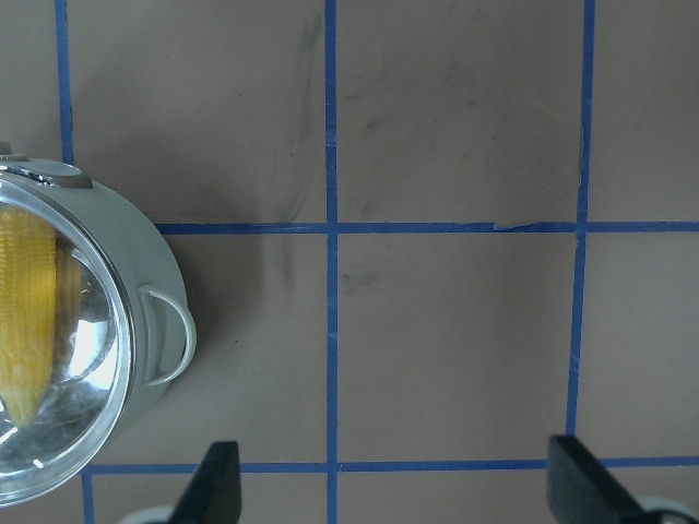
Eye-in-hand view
estimated depth of the pot near [137, 263] (cm) = 37.4
estimated depth of pixel [566, 16] (cm) = 45.5
estimated depth of pixel [374, 168] (cm) = 46.8
estimated depth of pixel [98, 115] (cm) = 45.9
estimated depth of pixel [198, 227] (cm) = 47.2
estimated depth of pixel [92, 224] (cm) = 35.2
